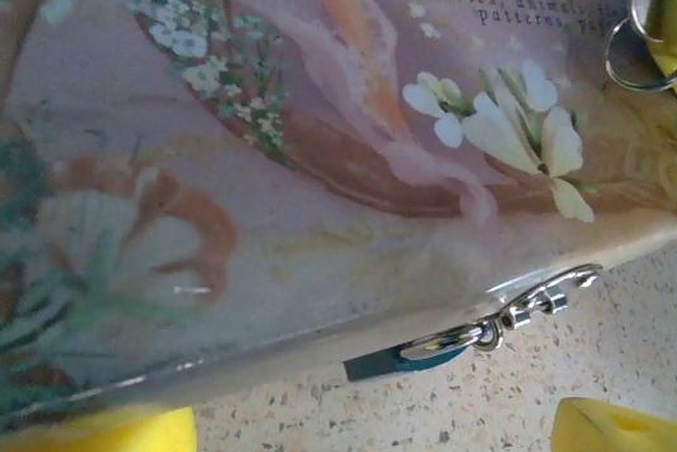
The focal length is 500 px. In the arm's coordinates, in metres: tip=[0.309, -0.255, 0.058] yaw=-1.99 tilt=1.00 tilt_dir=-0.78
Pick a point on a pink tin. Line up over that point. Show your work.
Pink tin: pixel (213, 164)
Spot straight below the gripper: (289, 436)
Gap right in the image ≈ -0.041 m
Gap up in the image ≈ 0.022 m
Image right, in the arm's axes = (cos(yaw), sin(yaw)) = (cos(-1.99), sin(-1.99)) = (-0.407, -0.913)
Image up, in the arm's axes = (-sin(yaw), cos(yaw)) = (0.913, -0.407)
Move = gap right × image right + gap up × image up = -0.041 × (-0.407, -0.913) + 0.022 × (0.913, -0.407) = (0.037, 0.028) m
Target = tip + move = (0.309, -0.255) + (0.037, 0.028) = (0.346, -0.227) m
Distance to move = √(0.037² + 0.028²) = 0.046 m
Lined up already (within 0.02 m)? 0.046 ≥ 0.02, so no
